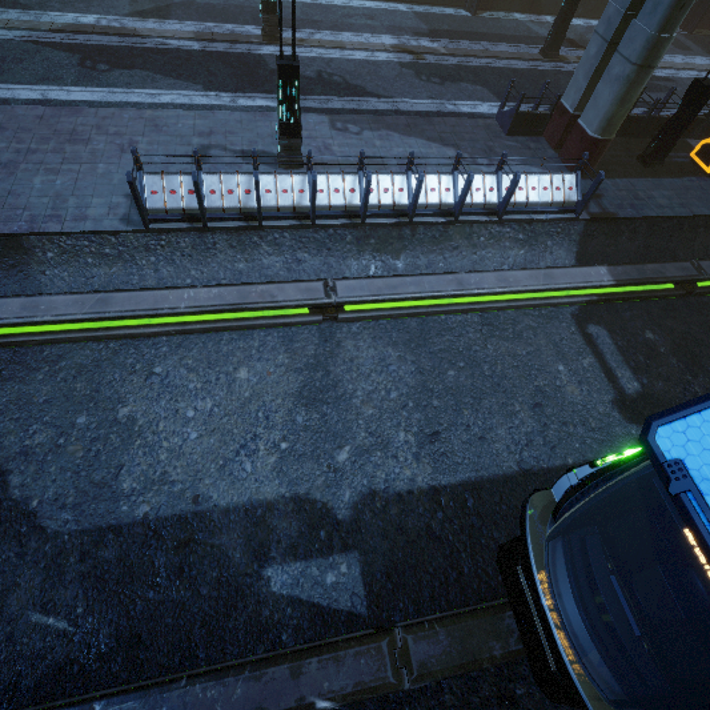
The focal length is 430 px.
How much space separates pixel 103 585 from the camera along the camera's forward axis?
665 cm

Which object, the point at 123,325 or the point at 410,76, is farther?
the point at 410,76

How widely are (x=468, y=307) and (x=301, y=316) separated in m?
4.01

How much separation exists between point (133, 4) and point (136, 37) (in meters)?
2.73

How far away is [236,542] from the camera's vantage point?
23.4ft

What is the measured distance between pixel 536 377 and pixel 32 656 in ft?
32.5

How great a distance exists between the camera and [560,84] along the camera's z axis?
15785 millimetres

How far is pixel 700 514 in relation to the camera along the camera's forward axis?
318 cm

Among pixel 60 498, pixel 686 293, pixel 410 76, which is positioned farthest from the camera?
pixel 410 76

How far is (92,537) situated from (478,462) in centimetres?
677

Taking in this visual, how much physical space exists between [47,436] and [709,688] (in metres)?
9.90

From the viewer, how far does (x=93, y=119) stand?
11294mm

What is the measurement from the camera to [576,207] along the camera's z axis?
11.2 m

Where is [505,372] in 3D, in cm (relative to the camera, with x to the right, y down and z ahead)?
(342, 38, 955)

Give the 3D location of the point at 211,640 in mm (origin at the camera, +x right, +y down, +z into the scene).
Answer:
(-2086, 4151, 6415)

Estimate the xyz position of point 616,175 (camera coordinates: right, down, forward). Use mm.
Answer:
(7991, -5502, 12642)

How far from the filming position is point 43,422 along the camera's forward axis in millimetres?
7891

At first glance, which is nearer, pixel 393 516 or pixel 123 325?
pixel 393 516

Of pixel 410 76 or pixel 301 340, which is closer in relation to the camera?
pixel 301 340

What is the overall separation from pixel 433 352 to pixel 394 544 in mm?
4155

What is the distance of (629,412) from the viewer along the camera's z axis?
30.6ft

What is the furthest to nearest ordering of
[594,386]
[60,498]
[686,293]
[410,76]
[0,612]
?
1. [410,76]
2. [686,293]
3. [594,386]
4. [60,498]
5. [0,612]

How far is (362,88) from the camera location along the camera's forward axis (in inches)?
546
